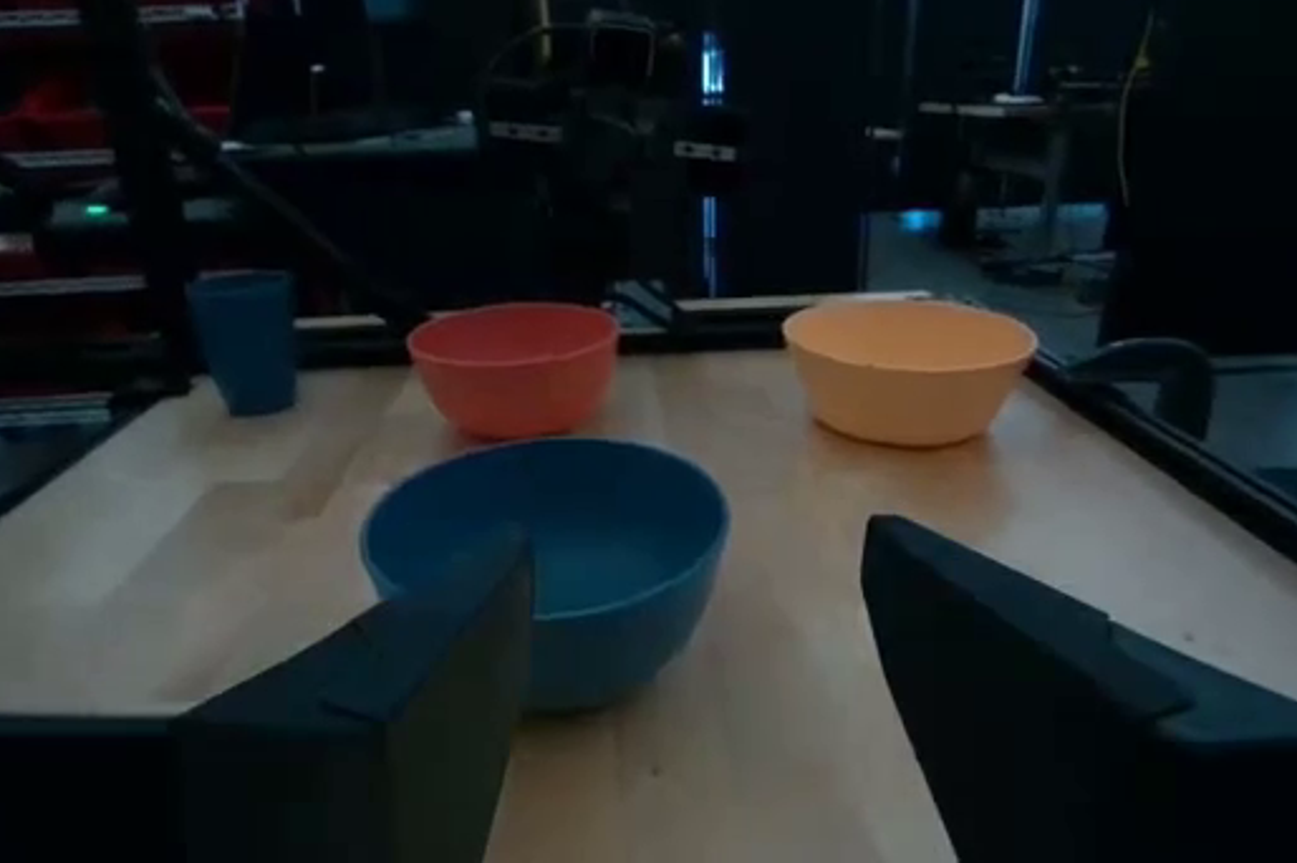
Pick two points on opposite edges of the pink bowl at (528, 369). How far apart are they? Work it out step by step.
Real size ≈ 13.2 cm
Opposite edges: (417, 370), (611, 370)
Apparent size = 611 - 417 = 194 px
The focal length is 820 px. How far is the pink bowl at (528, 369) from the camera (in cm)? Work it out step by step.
Depth = focal length · real size / apparent size = 820 · 13.2 / 194 = 55.8 cm
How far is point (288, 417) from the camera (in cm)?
64.6
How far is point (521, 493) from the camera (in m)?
0.394
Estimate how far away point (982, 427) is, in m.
0.540
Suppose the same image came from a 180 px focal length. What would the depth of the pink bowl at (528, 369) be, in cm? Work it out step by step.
Depth = focal length · real size / apparent size = 180 · 13.2 / 194 = 12.2 cm
